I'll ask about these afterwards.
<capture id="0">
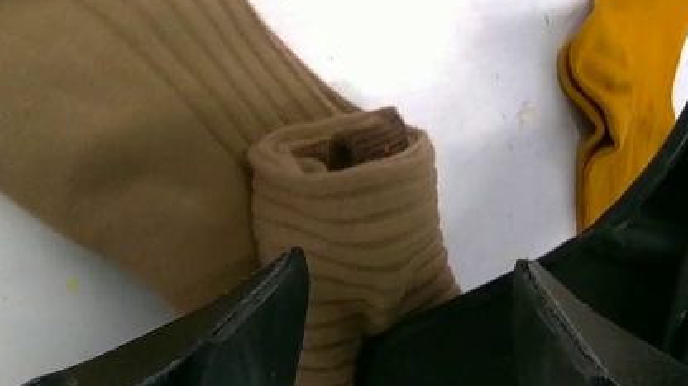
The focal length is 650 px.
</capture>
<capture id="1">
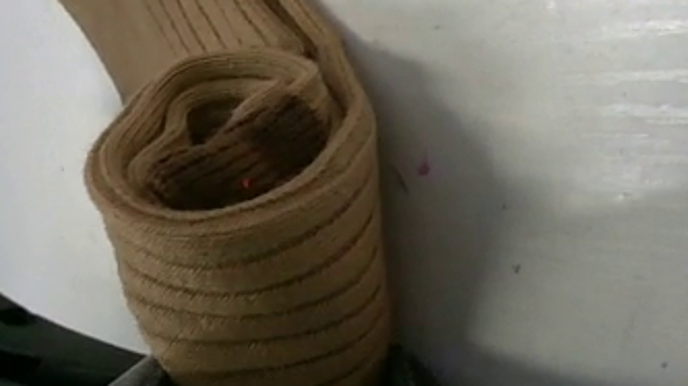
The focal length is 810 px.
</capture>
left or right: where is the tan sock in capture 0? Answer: left
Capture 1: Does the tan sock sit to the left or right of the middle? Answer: left
